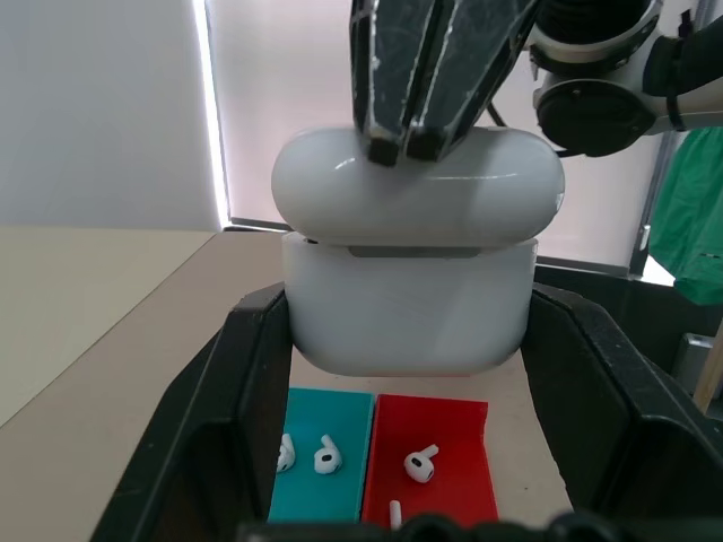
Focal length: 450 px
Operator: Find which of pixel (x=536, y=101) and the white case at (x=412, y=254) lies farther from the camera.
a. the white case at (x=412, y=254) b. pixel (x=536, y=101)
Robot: b. pixel (x=536, y=101)
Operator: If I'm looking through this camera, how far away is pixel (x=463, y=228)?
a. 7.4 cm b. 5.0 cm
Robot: a. 7.4 cm
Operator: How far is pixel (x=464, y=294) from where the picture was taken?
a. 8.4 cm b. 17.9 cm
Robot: a. 8.4 cm
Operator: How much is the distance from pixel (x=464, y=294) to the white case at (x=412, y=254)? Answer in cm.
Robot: 1.3 cm.
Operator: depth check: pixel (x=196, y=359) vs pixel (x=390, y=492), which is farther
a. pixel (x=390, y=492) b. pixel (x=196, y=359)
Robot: a. pixel (x=390, y=492)
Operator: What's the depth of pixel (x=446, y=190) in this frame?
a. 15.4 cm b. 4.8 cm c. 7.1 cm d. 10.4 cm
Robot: c. 7.1 cm
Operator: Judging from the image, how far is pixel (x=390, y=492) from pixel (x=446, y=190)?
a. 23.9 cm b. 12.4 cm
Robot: a. 23.9 cm
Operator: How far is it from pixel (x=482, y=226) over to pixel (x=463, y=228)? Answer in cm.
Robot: 0.3 cm.
